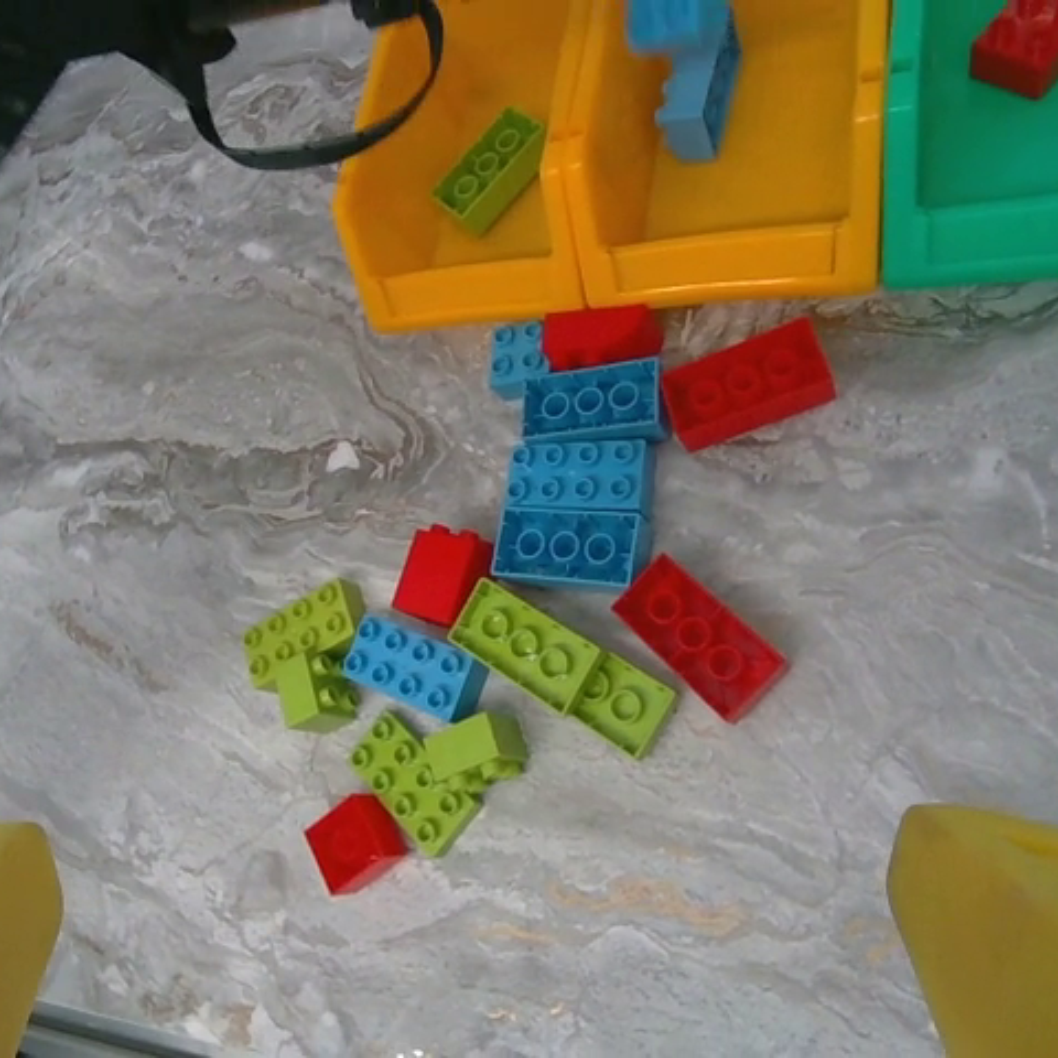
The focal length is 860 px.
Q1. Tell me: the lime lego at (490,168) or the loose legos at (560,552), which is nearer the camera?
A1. I'd say the loose legos.

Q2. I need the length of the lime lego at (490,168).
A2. I'd put the lime lego at (490,168) at 6.5 centimeters.

